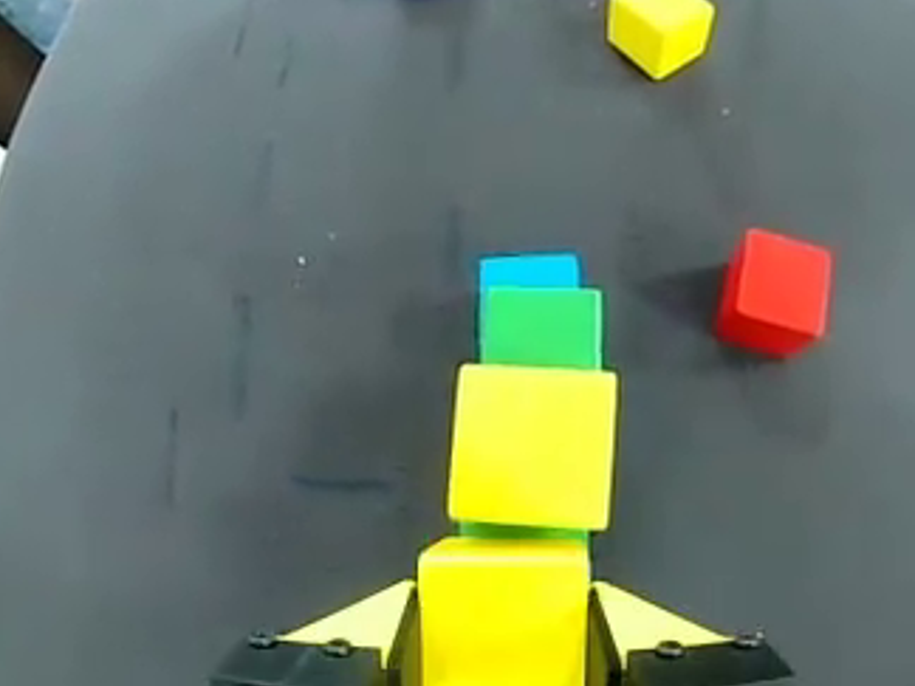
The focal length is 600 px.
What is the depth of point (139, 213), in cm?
24.0
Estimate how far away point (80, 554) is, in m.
0.210
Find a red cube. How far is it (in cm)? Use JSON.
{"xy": [778, 280], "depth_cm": 17.3}
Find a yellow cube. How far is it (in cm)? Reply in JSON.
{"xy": [659, 21], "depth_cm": 19.6}
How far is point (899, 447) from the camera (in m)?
0.185
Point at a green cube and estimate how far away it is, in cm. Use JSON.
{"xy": [535, 326], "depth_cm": 14.8}
